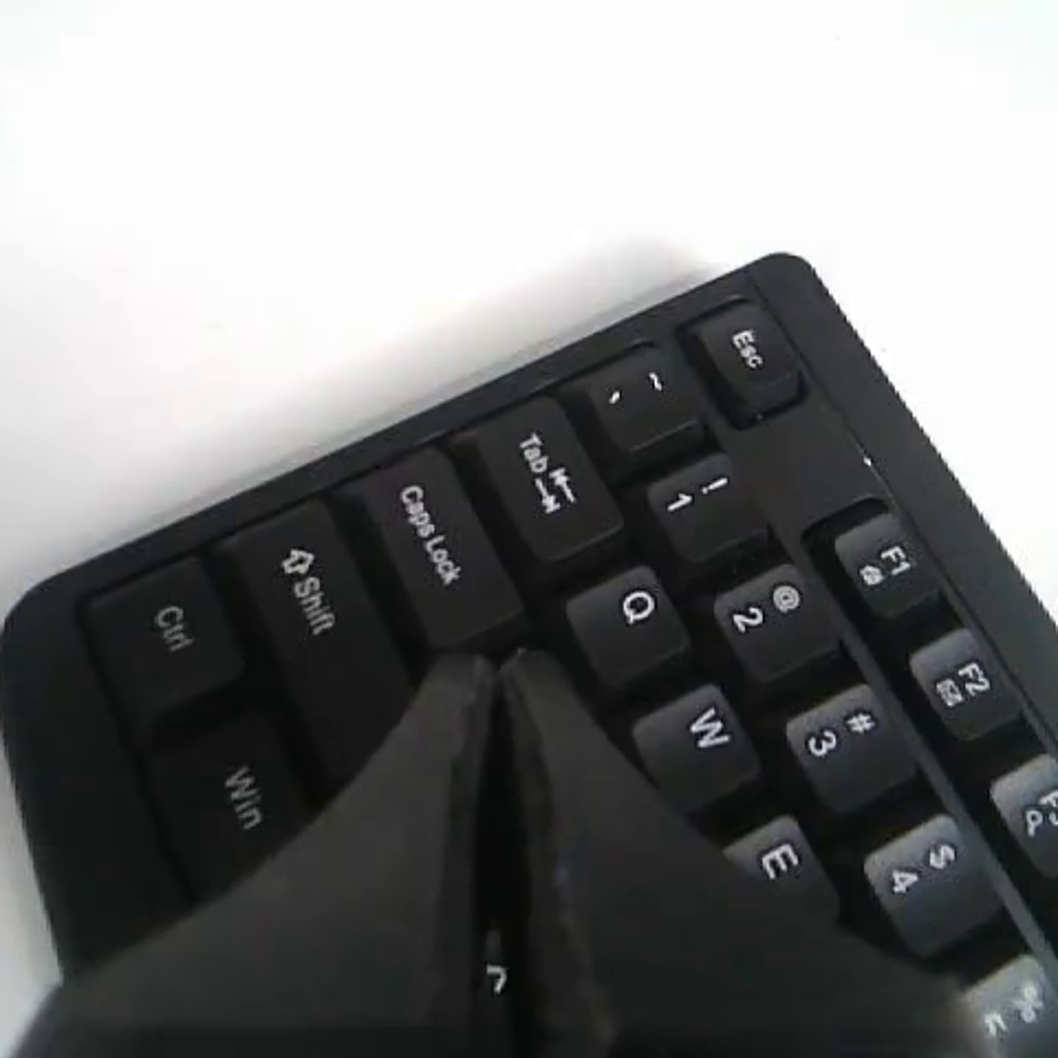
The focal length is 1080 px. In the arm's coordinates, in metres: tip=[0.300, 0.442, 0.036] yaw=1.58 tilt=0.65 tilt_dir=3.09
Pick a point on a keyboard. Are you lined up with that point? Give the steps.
Keyboard: pixel (699, 505)
Going straight down, the gripper lands at: (470, 795)
Gap right in the image ≈ 0.031 m
Gap up in the image ≈ 0.041 m
Image right, in the arm's axes = (cos(yaw), sin(yaw)) = (cos(1.58), sin(1.58)) = (-0.009, 1.000)
Image up, in the arm's axes = (-sin(yaw), cos(yaw)) = (-1.000, -0.009)
Move = gap right × image right + gap up × image up = 0.031 × (-0.009, 1.000) + 0.041 × (-1.000, -0.009) = (-0.041, 0.031) m
Goal = tip + move = (0.300, 0.442) + (-0.041, 0.031) = (0.259, 0.473) m
Length of the move = √((-0.041)² + 0.031²) = 0.051 m
Lined up (within 0.02 m)? 0.051 ≥ 0.02, so no
